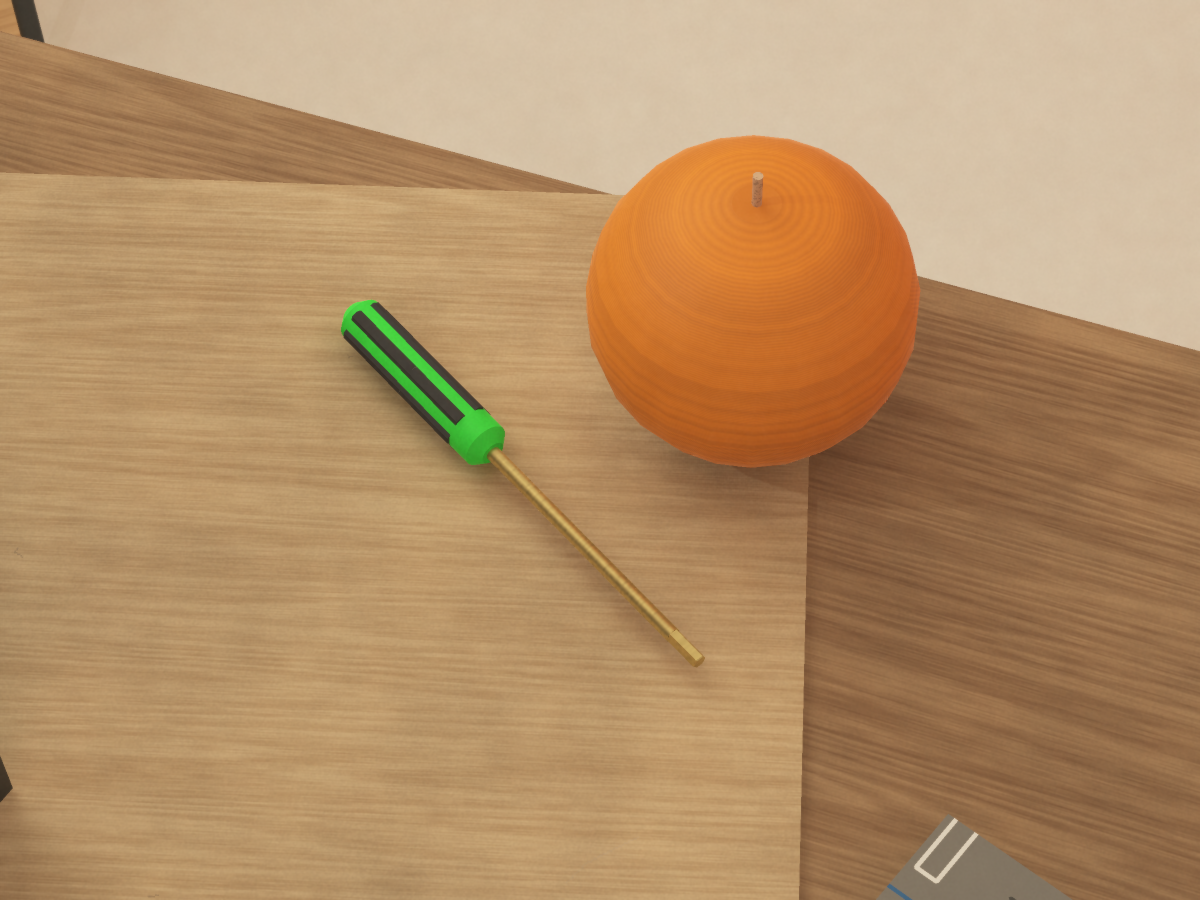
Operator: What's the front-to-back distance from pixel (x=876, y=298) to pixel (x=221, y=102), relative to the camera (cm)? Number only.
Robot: 12.6
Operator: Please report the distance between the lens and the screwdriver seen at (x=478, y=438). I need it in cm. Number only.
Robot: 72.7
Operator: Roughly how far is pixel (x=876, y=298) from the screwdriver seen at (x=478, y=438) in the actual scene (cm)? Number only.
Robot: 11.1
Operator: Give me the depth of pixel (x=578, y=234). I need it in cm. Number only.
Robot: 78.1
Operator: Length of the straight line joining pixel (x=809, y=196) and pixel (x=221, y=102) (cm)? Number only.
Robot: 20.5
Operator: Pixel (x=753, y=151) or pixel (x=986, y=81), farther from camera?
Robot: pixel (x=986, y=81)
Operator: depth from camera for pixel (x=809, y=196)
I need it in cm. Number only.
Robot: 68.9
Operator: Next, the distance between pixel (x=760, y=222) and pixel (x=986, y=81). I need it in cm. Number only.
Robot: 126.9
